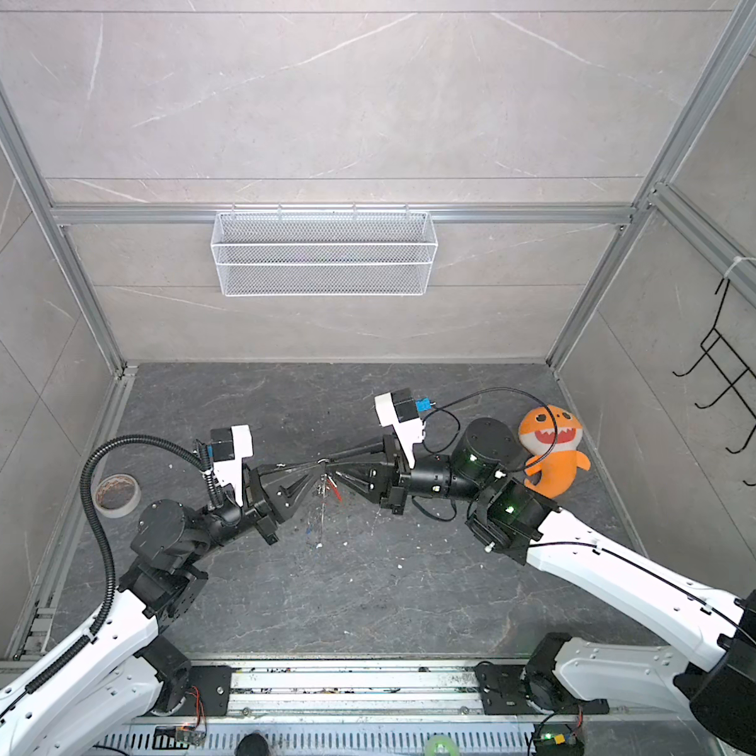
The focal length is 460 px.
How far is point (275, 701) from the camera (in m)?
0.746
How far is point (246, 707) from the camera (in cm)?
74.0
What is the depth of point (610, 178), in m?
0.900
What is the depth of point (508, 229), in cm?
97.4
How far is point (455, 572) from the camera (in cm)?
87.9
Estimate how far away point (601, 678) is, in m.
0.573
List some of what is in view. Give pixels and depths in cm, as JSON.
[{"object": "aluminium mounting rail", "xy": [297, 708], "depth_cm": 74.3}, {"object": "white wire mesh basket", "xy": [281, 263], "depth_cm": 94.6}]
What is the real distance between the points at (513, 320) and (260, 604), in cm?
89.5
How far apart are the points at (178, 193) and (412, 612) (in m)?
0.919
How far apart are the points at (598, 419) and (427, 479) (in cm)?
75.9
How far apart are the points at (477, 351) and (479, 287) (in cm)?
21.2
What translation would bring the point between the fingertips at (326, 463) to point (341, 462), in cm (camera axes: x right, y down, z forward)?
1.8, -0.4, -1.8
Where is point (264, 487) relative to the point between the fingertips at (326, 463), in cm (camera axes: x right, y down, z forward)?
-7.5, 2.3, -4.5
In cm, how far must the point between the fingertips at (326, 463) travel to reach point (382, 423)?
9.9
